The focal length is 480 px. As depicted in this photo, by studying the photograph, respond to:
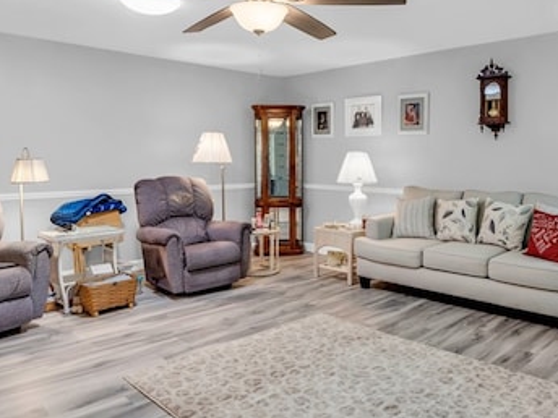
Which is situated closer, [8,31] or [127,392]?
[127,392]

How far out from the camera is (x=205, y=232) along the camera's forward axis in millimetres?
5061

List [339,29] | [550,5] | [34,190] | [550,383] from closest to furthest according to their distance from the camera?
[550,383]
[550,5]
[339,29]
[34,190]

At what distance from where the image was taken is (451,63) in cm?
483

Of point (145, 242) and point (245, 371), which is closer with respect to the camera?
point (245, 371)

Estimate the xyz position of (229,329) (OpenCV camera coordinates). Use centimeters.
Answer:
(-35, 89, 376)

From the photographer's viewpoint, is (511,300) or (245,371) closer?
(245,371)

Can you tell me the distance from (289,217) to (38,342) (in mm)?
3476

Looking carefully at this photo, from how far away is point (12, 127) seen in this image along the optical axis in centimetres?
487

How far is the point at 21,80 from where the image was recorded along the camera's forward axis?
487cm

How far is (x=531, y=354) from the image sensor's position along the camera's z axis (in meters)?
3.09

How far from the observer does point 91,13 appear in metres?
3.96

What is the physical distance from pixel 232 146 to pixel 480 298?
376 cm

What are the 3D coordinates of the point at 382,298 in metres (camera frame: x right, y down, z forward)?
(0.97, 0.82, 4.44)

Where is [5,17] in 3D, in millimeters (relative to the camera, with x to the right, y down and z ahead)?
(-2234, -1605, 4154)

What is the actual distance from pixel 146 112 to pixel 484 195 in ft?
12.5

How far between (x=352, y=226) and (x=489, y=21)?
246 centimetres

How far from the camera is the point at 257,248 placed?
6.64 metres

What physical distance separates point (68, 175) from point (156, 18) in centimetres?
203

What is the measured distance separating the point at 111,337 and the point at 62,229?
1.59 m

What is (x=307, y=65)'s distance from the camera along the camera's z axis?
19.4ft

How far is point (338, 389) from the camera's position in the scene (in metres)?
2.74

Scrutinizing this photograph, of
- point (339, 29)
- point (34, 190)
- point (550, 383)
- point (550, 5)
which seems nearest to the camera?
point (550, 383)
